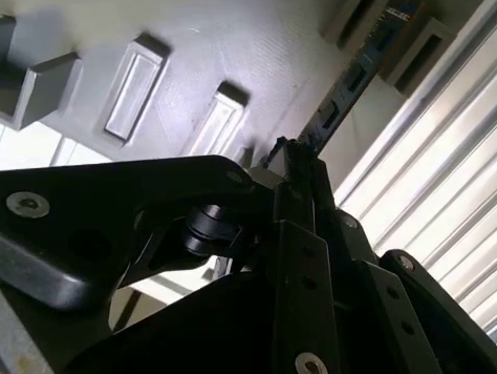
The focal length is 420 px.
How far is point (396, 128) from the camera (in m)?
0.238
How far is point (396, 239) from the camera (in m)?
0.274
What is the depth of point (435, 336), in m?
0.097
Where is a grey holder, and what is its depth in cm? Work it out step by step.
Pixel: (408, 63)
Edge pixels: (392, 84), (440, 23)
Size in the image = √((440 − 392)² + (84 − 23)²) = 78 px
Physical size ≈ 3.4 cm
Depth = focal length × physical size / size in the image = 420 × 3.4 / 78 = 18.3 cm
